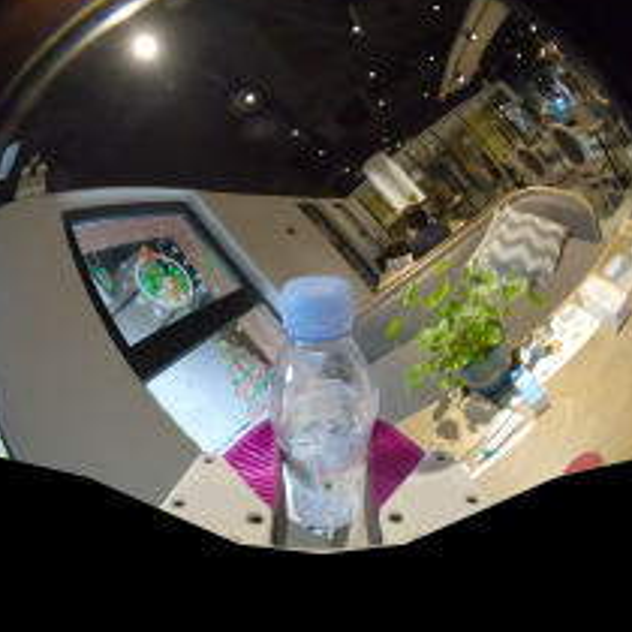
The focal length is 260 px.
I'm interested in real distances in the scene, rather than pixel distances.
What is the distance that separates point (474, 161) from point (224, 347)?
6.45 meters

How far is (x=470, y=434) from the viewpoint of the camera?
41.1cm

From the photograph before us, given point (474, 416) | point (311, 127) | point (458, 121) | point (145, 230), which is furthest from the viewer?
point (458, 121)

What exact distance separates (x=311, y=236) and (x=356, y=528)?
324.7 centimetres

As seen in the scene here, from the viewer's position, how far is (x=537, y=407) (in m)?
0.31

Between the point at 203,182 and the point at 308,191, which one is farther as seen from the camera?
the point at 308,191

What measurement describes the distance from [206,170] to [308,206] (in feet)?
8.60

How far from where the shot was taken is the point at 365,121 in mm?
3421

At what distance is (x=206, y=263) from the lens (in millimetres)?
1610

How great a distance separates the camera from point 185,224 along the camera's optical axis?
1634 mm

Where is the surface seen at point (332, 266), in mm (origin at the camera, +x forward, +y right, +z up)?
(3166, 199, 605)

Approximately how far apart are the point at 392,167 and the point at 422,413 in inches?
206.62

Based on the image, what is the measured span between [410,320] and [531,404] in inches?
44.84

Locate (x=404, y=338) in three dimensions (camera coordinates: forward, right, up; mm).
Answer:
(1491, 523, -134)

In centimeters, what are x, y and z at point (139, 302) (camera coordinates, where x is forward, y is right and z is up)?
(104.7, -84.1, 6.3)

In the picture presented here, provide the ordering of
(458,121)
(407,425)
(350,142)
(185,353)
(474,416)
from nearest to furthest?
(474,416) → (407,425) → (185,353) → (350,142) → (458,121)

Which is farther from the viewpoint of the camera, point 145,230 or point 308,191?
point 308,191

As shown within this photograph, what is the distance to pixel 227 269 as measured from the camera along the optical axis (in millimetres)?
1755

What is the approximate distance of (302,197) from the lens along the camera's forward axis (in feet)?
13.50

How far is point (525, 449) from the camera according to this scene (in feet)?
0.92

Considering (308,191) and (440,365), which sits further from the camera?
(308,191)

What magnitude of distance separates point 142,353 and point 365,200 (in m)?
6.09

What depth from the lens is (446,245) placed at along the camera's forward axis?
136.0 cm
